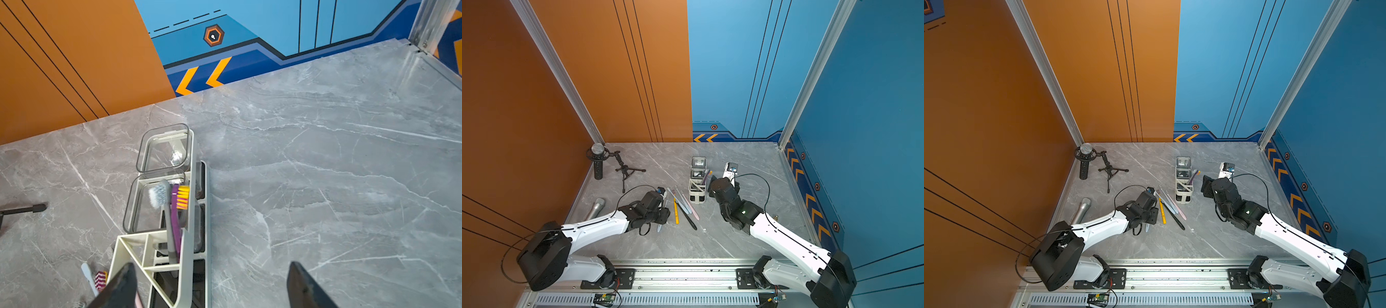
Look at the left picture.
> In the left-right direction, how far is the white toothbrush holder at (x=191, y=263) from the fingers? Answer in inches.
About 0.9 inches left.
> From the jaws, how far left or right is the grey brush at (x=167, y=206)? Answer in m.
Something like 0.040 meters left.
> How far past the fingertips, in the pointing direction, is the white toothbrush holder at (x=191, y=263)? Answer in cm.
Approx. 9.7 centimeters.
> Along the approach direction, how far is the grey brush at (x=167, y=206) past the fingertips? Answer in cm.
Roughly 9.0 centimeters ahead of the tips.
